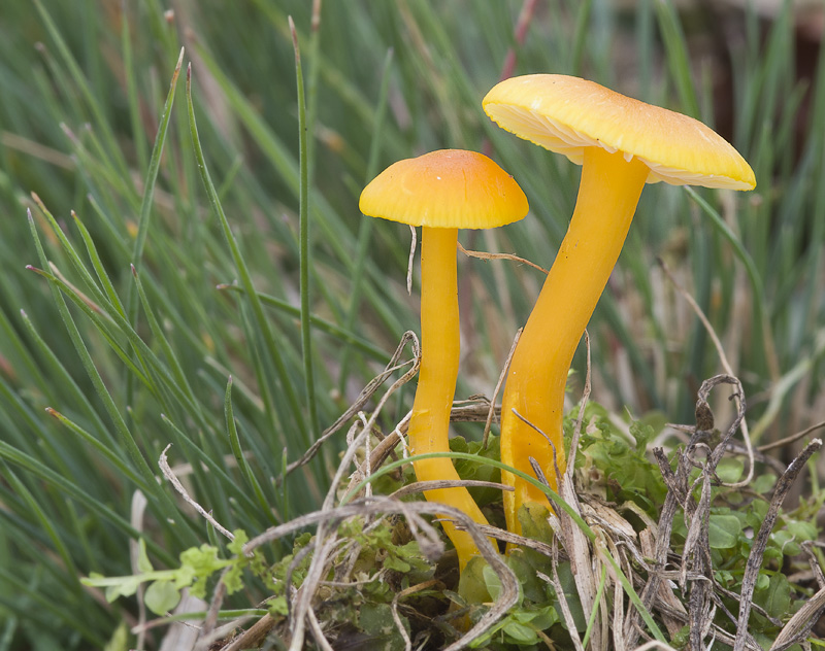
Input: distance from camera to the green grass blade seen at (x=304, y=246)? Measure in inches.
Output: approximately 5.0 inches
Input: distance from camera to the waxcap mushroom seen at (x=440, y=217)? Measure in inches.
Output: approximately 4.2 inches
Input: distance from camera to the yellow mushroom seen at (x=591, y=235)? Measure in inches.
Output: approximately 4.5 inches
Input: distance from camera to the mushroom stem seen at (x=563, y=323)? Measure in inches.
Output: approximately 4.6 inches
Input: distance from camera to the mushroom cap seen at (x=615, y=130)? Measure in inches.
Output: approximately 4.1 inches
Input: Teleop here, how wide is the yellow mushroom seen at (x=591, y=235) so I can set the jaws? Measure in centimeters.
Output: approximately 3.0 centimeters
